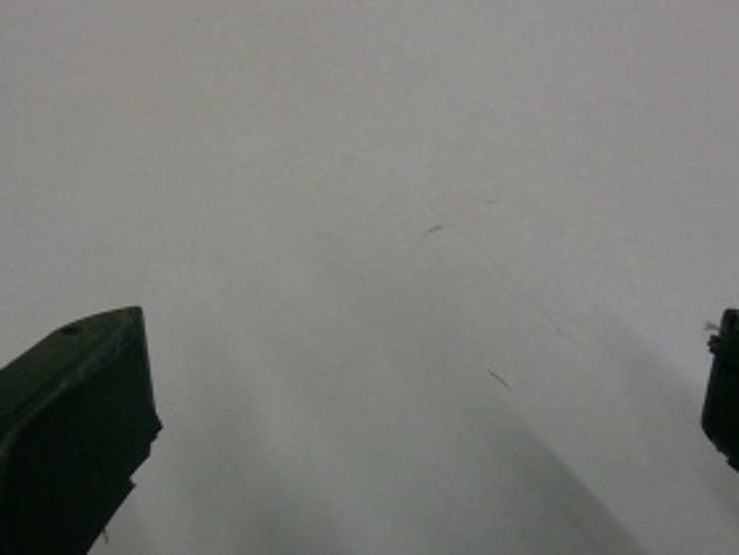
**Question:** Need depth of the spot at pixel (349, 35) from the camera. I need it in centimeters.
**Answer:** Roughly 20.5 cm.

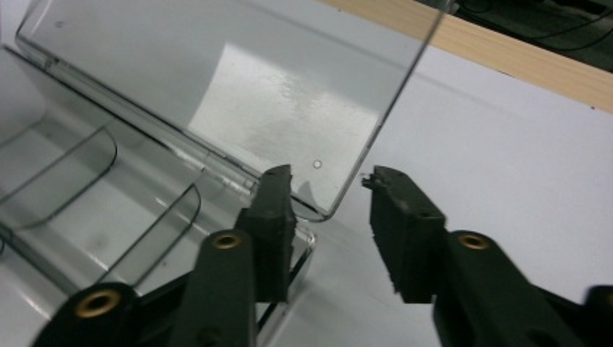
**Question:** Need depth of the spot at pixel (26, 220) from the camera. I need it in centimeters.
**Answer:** Roughly 14.4 cm.

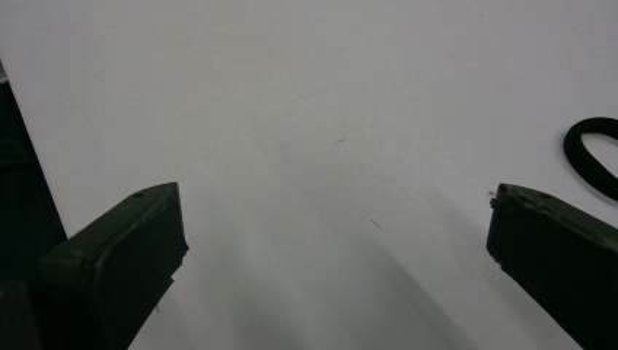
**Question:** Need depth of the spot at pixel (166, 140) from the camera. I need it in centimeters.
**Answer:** Roughly 15.7 cm.

